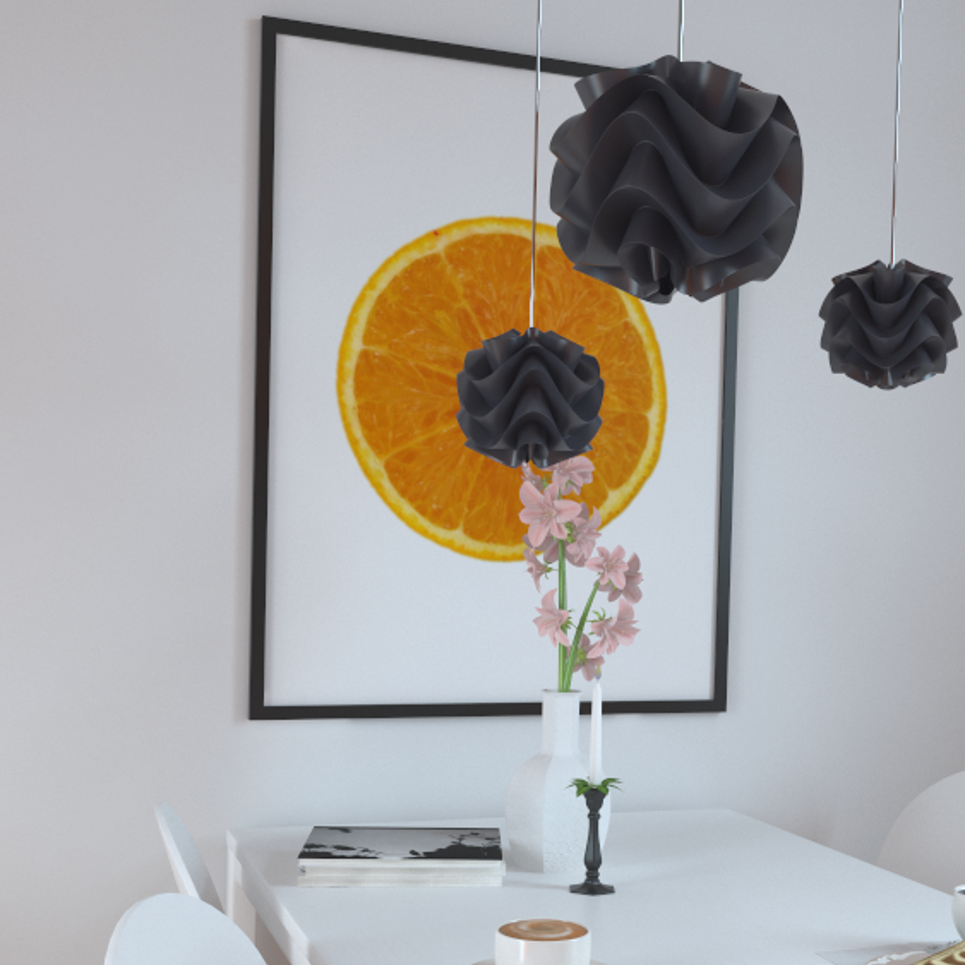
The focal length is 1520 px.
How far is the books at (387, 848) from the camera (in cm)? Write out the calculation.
Opposite edges: (303, 846), (502, 848)
True span ≈ 26.4 cm
Apparent span = √((502 − 303)² + (848 − 846)²) = 199 px
Depth = focal length × true span / apparent span = 1520 × 26.4 / 199 = 201.6 cm
